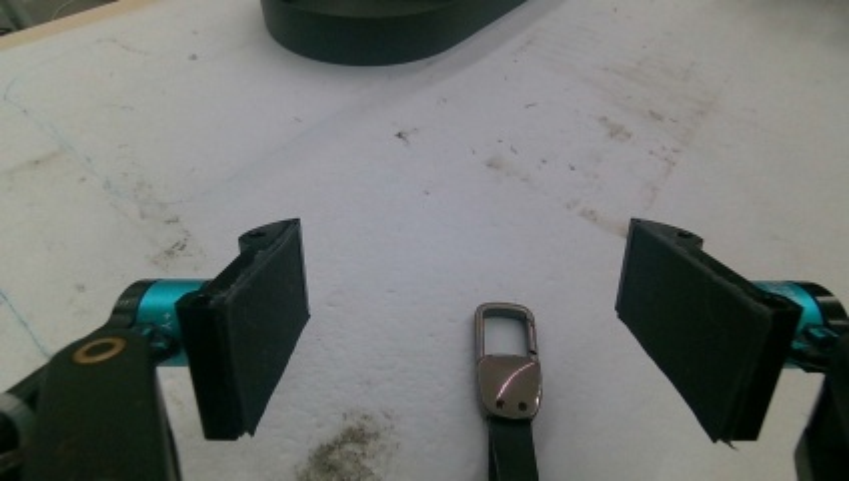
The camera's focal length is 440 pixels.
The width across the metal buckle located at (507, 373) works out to 20 mm.
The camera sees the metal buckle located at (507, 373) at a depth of 141 mm.
